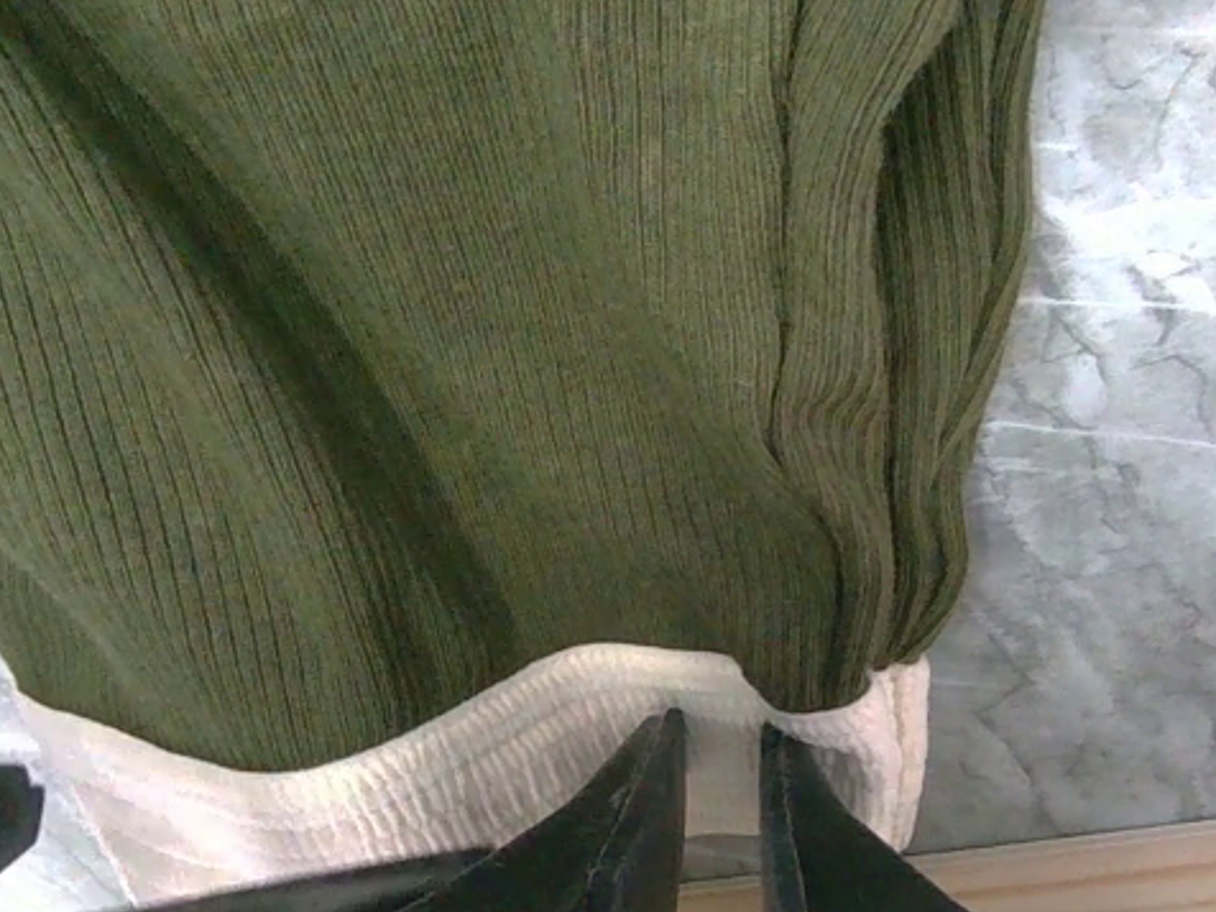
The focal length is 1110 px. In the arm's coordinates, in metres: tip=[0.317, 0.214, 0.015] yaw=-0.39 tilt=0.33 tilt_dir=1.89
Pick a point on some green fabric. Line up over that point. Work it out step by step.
Green fabric: at (404, 330)
Going straight down, the gripper lands at: (718, 739)
Offset right in the picture ≈ -0.030 m
Offset up in the picture ≈ 0.059 m
Picture right, in the arm's axes = (cos(yaw), sin(yaw)) = (cos(-0.39), sin(-0.39)) = (0.925, -0.380)
Picture up, in the arm's axes = (-sin(yaw), cos(yaw)) = (0.380, 0.925)
Move = offset right · picture right + offset up · picture up = -0.030 · (0.925, -0.380) + 0.059 · (0.380, 0.925) = (-0.005, 0.066) m
Target = tip + move = (0.317, 0.214) + (-0.005, 0.066) = (0.312, 0.280) m
Distance to move = √((-0.005)² + 0.066²) = 0.066 m
Lined up already (within 0.02 m)? 0.066 ≥ 0.02, so no
